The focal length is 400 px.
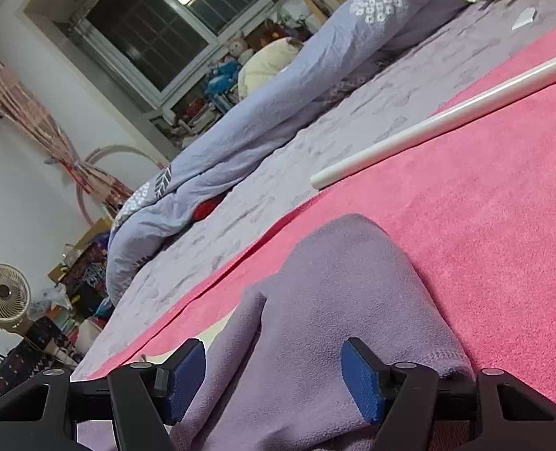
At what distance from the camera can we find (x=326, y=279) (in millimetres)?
177

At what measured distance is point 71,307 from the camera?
1.74 meters

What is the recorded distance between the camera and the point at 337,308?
16.2cm

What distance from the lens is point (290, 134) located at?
0.95 metres

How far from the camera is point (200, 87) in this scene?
2.97m

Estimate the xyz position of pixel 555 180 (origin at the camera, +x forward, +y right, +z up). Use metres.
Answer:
(0.174, 0.147, 0.027)

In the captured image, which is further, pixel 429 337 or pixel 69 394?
pixel 429 337

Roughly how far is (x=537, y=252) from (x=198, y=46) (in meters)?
3.23

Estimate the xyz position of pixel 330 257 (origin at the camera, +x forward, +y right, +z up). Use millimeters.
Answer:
(185, 25, -15)

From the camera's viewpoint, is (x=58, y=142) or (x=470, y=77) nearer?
(x=470, y=77)

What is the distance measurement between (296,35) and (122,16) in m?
1.64

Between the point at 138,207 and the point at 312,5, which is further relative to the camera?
the point at 312,5

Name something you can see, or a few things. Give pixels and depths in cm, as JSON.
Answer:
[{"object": "quilt", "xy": [320, 47], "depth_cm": 89.1}]

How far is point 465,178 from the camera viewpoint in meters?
0.25

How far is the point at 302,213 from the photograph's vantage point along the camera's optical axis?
1.474 ft

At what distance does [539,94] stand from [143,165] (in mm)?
2499

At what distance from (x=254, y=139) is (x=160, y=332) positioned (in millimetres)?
605

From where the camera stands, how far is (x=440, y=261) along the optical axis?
19.9 centimetres
